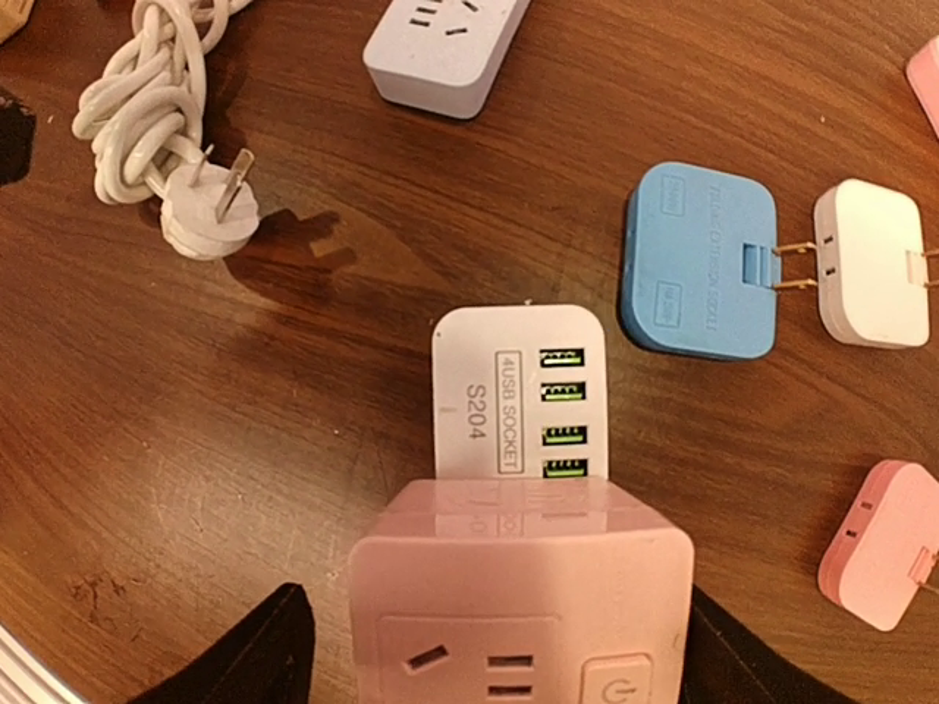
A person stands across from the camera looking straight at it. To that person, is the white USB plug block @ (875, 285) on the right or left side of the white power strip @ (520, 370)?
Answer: left
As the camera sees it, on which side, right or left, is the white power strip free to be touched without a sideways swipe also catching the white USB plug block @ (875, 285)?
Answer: left
